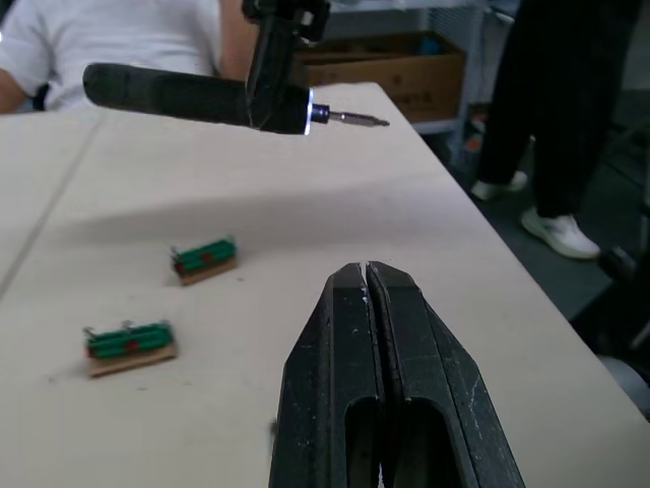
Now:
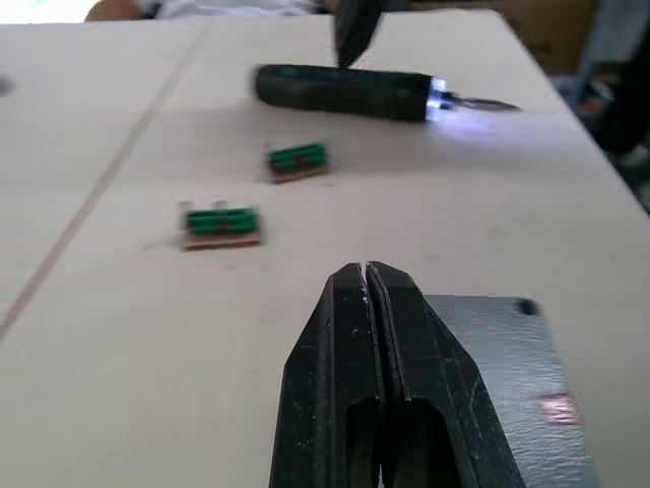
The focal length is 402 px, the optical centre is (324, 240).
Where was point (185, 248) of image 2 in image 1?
[91, 376]
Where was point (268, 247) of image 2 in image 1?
[184, 360]
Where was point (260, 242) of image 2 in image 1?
[174, 356]
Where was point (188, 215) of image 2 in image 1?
[92, 340]
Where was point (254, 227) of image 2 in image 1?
[166, 341]
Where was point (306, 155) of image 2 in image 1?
[213, 253]
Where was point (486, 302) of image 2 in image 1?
hidden
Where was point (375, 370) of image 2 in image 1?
on the gripper
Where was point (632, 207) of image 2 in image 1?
[512, 260]
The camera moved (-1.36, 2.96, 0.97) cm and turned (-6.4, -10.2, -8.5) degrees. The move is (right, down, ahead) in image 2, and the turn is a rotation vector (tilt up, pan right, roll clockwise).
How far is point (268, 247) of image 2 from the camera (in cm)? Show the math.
Match in image 1: (184, 360)
Lens distortion: small
Corrected for the turn = (184, 360) rotated by (6.4, 10.2, 8.5) degrees = (251, 293)
Disparity in y = 293 − 247 = 46 px
Pixels from centre = 293 − 240 = 53 px
Depth = (focal length × move down − pixels from centre × move ahead) ÷ disparity = (402 × 2.96 − 53 × 0.97) ÷ 46 = (1189.92 − 51.41) ÷ 46 = 1138.51 ÷ 46 = 24.8 cm
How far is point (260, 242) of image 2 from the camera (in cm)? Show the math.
Match in image 1: (174, 356)
Lens distortion: small
Corrected for the turn = (174, 356) rotated by (6.4, 10.2, 8.5) degrees = (242, 288)
Disparity in y = 288 − 242 = 46 px
Pixels from centre = 288 − 240 = 48 px
Depth = (focal length × move down − pixels from centre × move ahead) ÷ disparity = (402 × 2.96 − 48 × 0.97) ÷ 46 = (1189.92 − 46.56) ÷ 46 = 1143.36 ÷ 46 = 24.9 cm
